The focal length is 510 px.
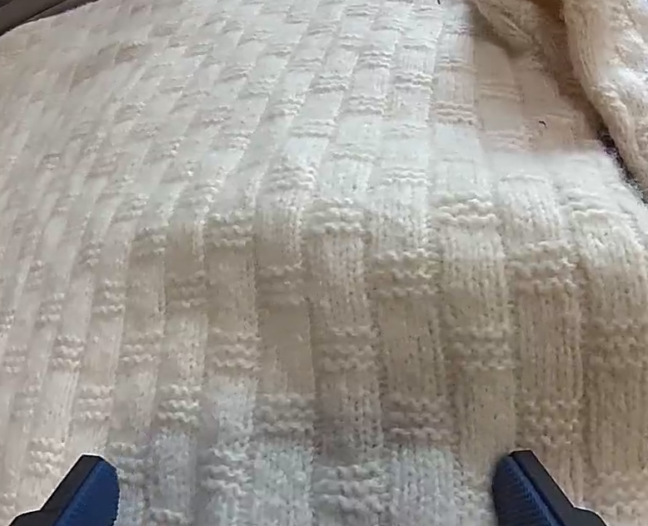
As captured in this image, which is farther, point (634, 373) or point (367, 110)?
point (367, 110)

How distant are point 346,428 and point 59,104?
276 mm

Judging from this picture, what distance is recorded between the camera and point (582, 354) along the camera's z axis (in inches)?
4.19

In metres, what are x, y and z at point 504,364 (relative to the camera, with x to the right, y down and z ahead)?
(0.042, 0.023, 0.112)

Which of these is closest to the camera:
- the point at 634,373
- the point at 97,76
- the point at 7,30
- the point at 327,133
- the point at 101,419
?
the point at 634,373

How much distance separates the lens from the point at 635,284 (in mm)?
103

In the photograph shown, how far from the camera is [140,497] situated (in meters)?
0.121

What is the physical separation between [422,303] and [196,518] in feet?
0.253

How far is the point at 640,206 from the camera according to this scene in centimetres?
12.0

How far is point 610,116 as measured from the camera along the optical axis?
0.508ft

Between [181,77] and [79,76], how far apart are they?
0.106 metres

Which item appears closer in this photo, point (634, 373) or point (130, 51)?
point (634, 373)

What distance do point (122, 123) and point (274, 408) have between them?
176 millimetres

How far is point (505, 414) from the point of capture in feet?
0.359

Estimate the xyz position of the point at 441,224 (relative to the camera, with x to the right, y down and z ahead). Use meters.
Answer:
(0.029, -0.010, 0.126)

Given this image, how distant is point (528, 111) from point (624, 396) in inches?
4.25

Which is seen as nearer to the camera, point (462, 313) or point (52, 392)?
point (462, 313)

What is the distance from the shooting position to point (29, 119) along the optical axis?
287 millimetres

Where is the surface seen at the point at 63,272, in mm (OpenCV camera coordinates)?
(-100, 2, 180)

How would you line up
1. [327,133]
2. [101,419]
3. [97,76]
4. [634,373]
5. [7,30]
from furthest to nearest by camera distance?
1. [7,30]
2. [97,76]
3. [327,133]
4. [101,419]
5. [634,373]

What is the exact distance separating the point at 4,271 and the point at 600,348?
0.737 ft

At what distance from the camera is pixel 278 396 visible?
128mm

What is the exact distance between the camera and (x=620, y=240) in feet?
0.353
